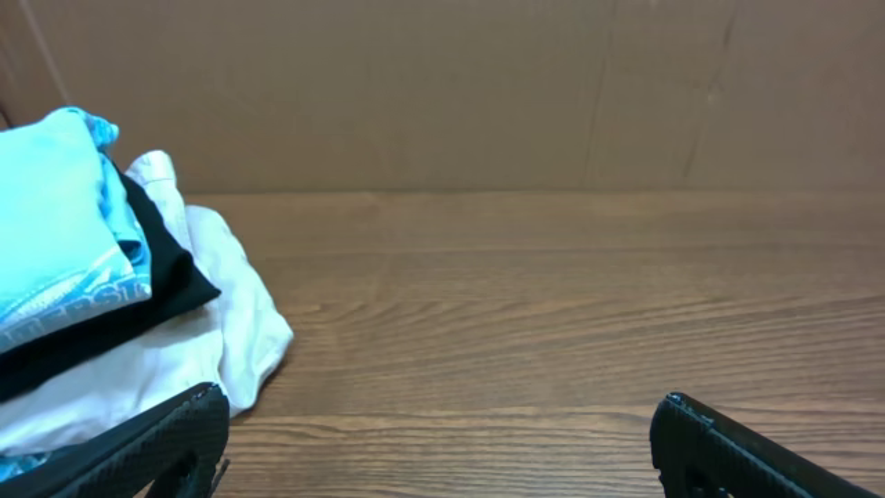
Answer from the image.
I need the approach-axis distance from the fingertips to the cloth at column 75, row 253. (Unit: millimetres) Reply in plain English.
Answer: The approach-axis offset between the TCP and the cloth at column 75, row 253 is 127 millimetres.
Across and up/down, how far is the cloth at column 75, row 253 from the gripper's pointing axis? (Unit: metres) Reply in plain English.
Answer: The alignment correction needed for the cloth at column 75, row 253 in the tool frame is 0.18 metres to the left and 0.03 metres down.
